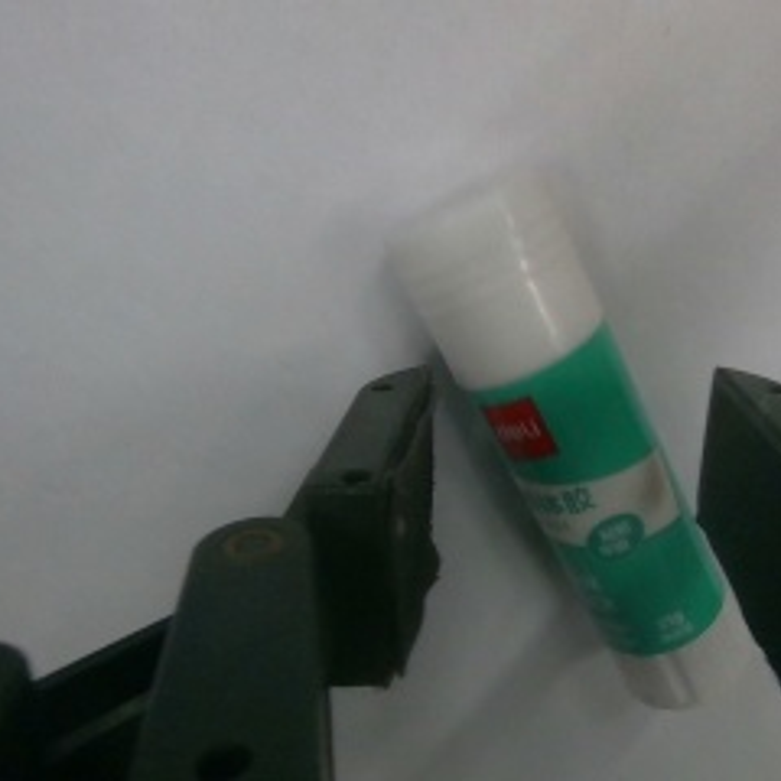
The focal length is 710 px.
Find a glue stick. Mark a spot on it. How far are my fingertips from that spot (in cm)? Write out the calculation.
Where the fingertips would meet: at (556, 431), depth: about 11.2 cm
Glue stick: at (499, 287), depth: about 9.8 cm
Ahead = object depth - fingertip depth = 9.8 - 11.2 = -1.4 cm
Right of the fingertips: about -0.9 cm
Down from the fingertips: about -2.1 cm
Straight-line distance = sqrt(ahead^2 + right^2 + down^2) = sqrt((-1.4)^2 + (-0.9)^2 + (-2.1)^2) = 2.7 cm
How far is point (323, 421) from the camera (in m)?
0.120
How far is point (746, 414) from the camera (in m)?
0.087
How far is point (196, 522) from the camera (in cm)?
11.8
